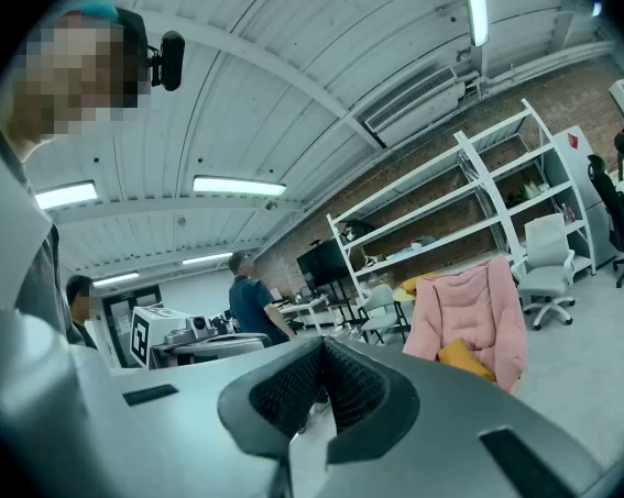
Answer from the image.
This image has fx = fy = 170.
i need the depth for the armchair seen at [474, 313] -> 71.1 centimeters
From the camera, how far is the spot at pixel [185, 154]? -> 151.6 centimeters
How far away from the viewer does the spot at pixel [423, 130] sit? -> 182.4 centimeters
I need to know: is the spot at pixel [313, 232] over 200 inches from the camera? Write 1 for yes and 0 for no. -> 0
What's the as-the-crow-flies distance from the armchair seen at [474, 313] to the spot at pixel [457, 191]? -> 130.5 centimeters
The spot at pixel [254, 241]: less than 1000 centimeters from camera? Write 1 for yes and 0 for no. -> 1
